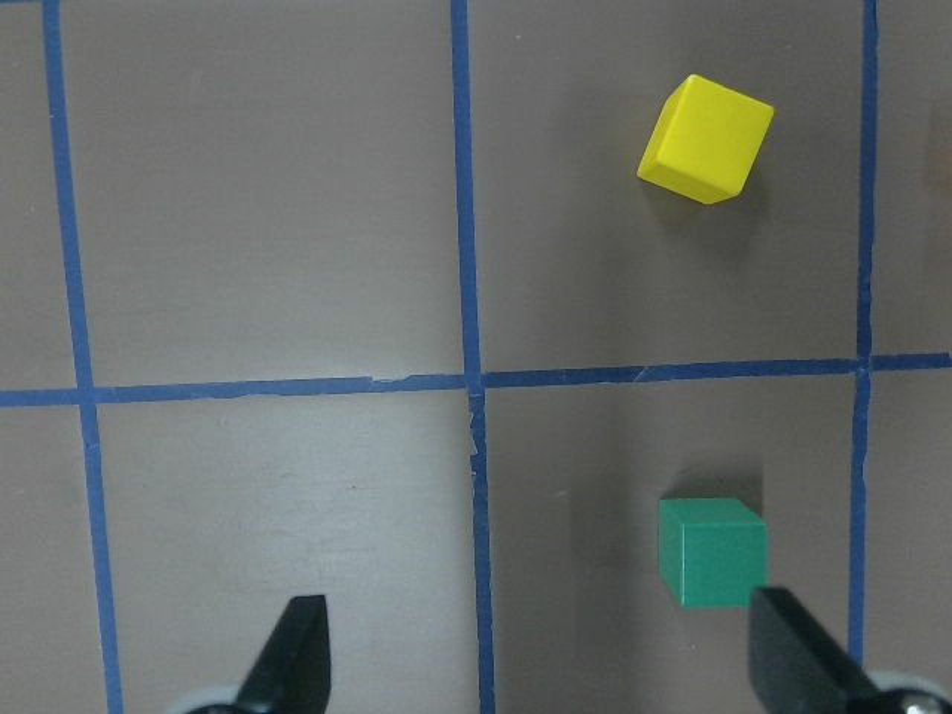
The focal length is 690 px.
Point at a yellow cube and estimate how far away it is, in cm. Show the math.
Pixel: (705, 137)
Opposite edges: (683, 195), (727, 88)
Span in the image = sqrt((727 - 683)^2 + (195 - 88)^2) = 116 px
Actual span: about 6.2 cm
Depth = focal length * actual span / span in the image = 690 * 6.2 / 116 = 36.9 cm
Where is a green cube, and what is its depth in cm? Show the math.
Pixel: (711, 551)
Opposite edges: (714, 497), (714, 607)
Span in the image = 607 - 497 = 110 px
Actual span: about 6.5 cm
Depth = focal length * actual span / span in the image = 690 * 6.5 / 110 = 40.8 cm
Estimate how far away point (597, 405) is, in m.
0.430
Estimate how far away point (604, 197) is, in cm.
41.6
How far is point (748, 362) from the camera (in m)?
0.428
